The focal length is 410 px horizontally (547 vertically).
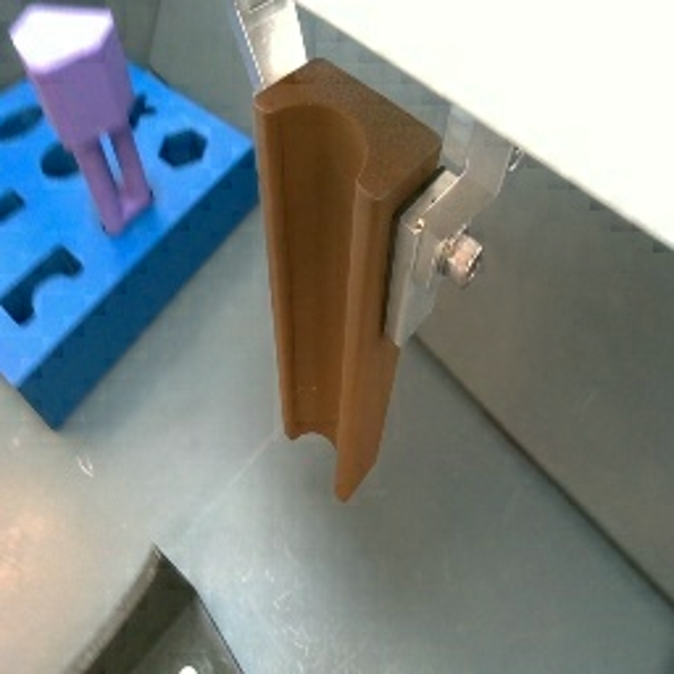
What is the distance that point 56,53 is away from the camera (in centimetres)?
23.1

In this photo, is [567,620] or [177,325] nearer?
[567,620]

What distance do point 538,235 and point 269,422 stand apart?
21.2 centimetres

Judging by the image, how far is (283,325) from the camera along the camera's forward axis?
0.17 meters

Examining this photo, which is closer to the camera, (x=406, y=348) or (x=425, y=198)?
(x=425, y=198)

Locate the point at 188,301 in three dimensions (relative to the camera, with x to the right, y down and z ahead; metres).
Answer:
(-0.119, -0.023, 0.347)

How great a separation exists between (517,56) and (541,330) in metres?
0.24

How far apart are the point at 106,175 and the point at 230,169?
0.323 feet

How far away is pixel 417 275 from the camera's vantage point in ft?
0.36

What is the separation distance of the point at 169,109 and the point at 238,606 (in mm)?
327

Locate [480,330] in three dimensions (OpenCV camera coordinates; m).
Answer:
(0.111, -0.004, 0.301)

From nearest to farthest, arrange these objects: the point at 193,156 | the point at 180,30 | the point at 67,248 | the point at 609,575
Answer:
the point at 609,575 < the point at 67,248 < the point at 193,156 < the point at 180,30

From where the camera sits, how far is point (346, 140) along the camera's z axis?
0.12 metres

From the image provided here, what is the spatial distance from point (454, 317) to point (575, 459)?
4.25 inches

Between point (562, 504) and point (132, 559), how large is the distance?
0.936 ft

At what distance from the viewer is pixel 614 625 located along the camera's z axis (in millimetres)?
248

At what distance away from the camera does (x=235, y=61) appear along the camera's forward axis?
0.42 metres

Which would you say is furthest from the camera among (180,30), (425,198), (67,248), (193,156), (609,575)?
(180,30)

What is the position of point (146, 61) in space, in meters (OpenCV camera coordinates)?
(-0.222, -0.251, 0.494)

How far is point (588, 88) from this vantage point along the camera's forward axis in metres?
0.07

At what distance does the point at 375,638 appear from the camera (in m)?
0.24

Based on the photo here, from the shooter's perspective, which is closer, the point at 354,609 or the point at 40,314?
the point at 354,609

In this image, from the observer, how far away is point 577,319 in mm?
268
